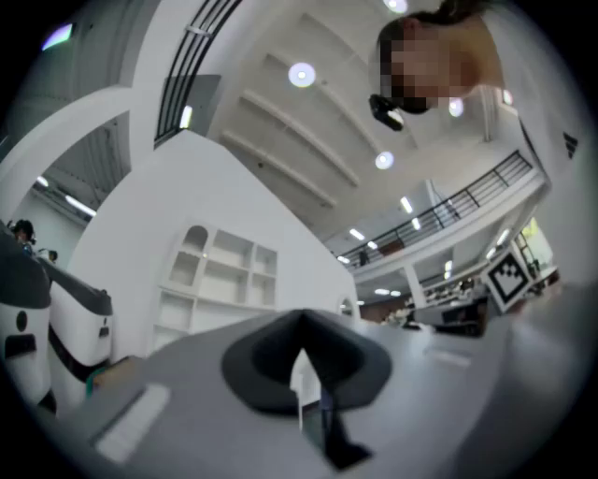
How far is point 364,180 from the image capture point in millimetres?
5346

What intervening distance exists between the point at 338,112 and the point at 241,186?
4209mm

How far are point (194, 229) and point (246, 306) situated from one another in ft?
2.677

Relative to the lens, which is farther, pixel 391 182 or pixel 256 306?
pixel 391 182

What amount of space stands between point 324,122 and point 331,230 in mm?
4817

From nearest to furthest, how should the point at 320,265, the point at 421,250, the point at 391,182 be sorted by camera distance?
1. the point at 320,265
2. the point at 421,250
3. the point at 391,182

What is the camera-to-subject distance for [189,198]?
130.9 cm

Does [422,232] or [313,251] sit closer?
[313,251]

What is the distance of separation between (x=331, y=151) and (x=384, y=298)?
24.974 ft

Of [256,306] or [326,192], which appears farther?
[326,192]

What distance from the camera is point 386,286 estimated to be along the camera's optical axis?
557.6 cm

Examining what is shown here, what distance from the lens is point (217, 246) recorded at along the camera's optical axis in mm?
1346

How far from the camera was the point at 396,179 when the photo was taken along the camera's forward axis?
491.9cm

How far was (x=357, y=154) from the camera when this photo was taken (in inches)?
182.69

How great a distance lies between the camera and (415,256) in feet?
11.367

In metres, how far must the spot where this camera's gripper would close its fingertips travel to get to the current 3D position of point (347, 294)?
2.658

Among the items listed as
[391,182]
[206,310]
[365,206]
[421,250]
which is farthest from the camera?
[365,206]

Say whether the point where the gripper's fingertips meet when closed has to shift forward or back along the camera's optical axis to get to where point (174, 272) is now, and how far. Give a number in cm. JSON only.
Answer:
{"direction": "forward", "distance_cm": 75.1}

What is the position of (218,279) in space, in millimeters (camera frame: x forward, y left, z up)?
(1220, 797, -381)

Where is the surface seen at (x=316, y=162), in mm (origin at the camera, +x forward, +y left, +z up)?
(4978, -595, 2975)

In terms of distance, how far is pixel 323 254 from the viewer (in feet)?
8.354

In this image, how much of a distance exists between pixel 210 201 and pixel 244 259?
815mm

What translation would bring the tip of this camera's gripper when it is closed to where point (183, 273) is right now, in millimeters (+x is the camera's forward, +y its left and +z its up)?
(801, 936, -215)

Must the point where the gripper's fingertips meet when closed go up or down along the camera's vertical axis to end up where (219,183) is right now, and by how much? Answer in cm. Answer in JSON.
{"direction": "up", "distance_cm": 81.6}

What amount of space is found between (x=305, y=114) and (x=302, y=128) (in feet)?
1.556

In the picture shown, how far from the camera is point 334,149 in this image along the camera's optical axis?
14.969 feet

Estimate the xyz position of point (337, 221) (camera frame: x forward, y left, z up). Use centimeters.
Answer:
(682.0, -183.7, 92.5)
